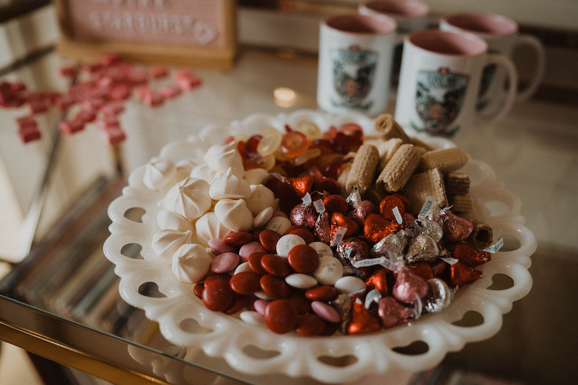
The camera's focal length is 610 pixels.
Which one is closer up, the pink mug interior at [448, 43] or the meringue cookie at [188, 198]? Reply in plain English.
Between the meringue cookie at [188, 198] and the pink mug interior at [448, 43], the nearer to the camera turns out to be the meringue cookie.
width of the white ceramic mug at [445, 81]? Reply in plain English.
The real width of the white ceramic mug at [445, 81] is roughly 8.8 centimetres.
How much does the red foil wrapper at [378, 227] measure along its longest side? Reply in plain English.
Based on the photo, the length of the red foil wrapper at [378, 227] is estimated at 2.4 centimetres.
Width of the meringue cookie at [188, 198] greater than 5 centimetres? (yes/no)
no
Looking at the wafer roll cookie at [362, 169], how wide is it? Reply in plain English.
The physical width of the wafer roll cookie at [362, 169] comes out to 1.7 centimetres.
